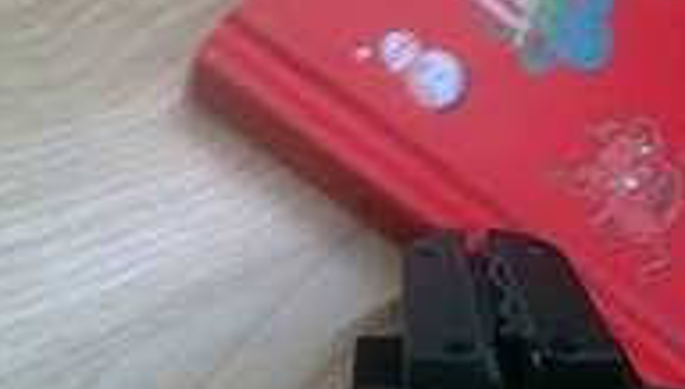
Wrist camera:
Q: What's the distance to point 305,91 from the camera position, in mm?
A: The depth is 95 mm.
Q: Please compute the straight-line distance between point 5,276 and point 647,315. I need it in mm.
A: It comes to 80 mm.
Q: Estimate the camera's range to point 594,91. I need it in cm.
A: 11.0 cm.
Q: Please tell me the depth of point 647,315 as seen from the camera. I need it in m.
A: Roughly 0.097 m.
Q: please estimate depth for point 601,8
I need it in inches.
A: 4.7 in.
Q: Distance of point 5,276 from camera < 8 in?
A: yep
